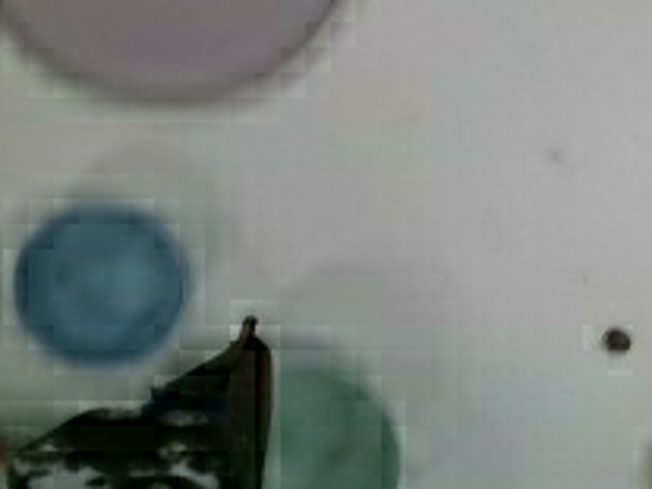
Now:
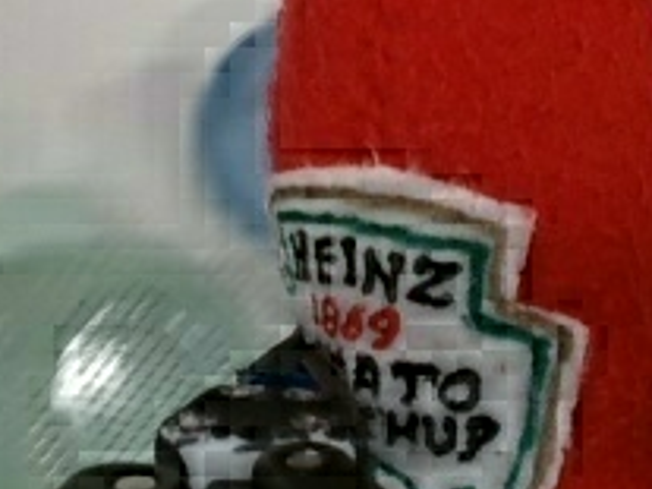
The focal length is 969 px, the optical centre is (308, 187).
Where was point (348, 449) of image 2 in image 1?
on the gripper
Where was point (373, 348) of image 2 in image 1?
moved
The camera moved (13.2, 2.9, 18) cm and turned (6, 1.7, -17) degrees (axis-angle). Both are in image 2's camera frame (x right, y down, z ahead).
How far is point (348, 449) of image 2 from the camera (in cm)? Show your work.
In image 1: it moves with the camera, so can't triangulate
Estimated depth ≈ 11.5 cm
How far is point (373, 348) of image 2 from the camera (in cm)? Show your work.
In image 1: it moved, so can't triangulate
Estimated depth ≈ 13.6 cm
